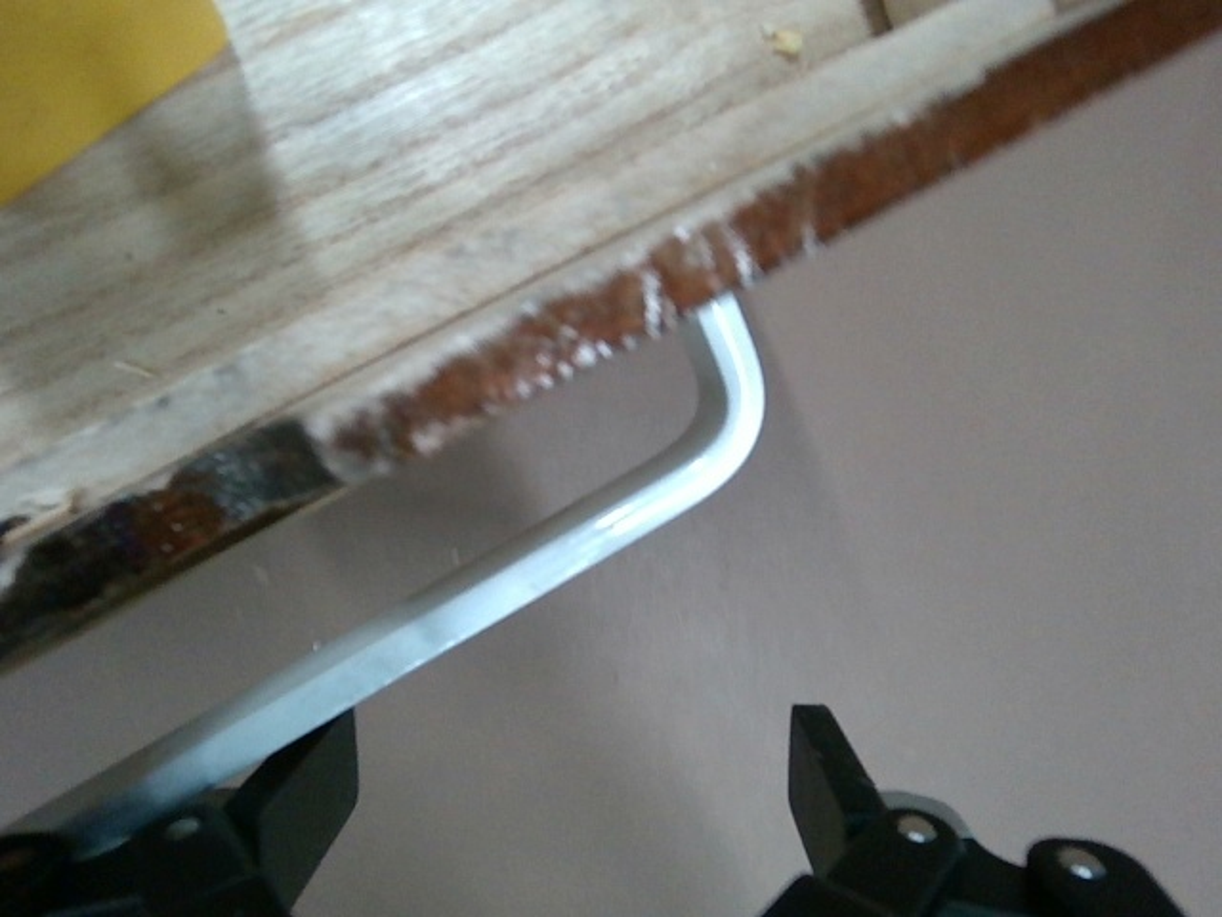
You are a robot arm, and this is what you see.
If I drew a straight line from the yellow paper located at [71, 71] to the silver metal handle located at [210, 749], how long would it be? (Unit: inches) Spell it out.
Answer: six inches
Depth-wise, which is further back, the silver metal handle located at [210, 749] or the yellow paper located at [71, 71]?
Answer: the yellow paper
